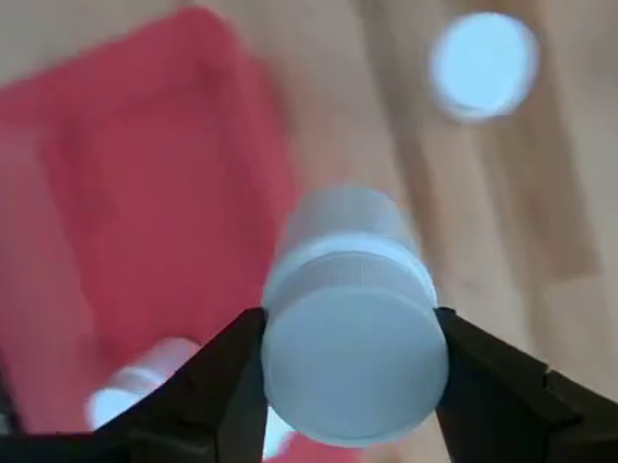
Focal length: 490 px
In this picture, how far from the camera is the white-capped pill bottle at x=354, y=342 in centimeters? 8.9 centimetres
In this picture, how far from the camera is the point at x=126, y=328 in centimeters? 33.3 centimetres
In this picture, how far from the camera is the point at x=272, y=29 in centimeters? 28.1 centimetres
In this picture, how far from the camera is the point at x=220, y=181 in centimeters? 30.2 centimetres
